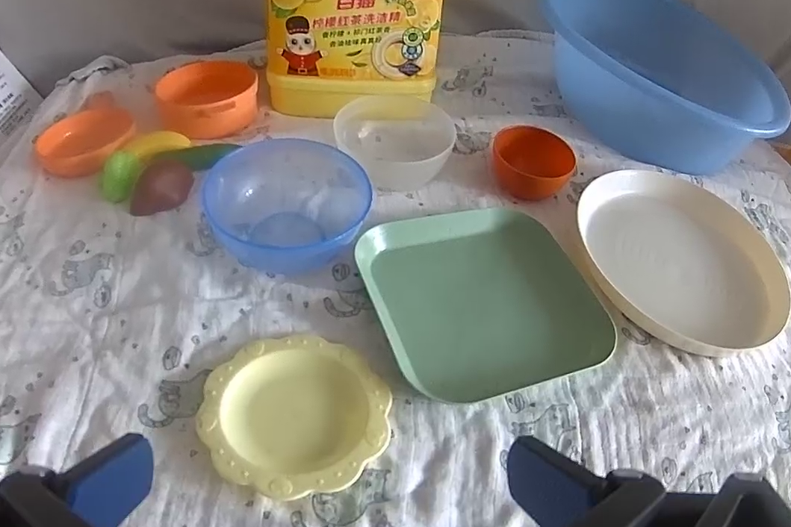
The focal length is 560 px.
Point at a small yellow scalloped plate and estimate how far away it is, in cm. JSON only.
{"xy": [294, 416], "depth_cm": 28.1}
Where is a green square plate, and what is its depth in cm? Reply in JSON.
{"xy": [481, 301], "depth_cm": 33.5}
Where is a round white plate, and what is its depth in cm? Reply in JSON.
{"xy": [680, 261], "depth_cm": 36.1}
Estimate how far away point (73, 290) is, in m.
0.344
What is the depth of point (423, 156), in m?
0.427
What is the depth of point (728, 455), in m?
0.256
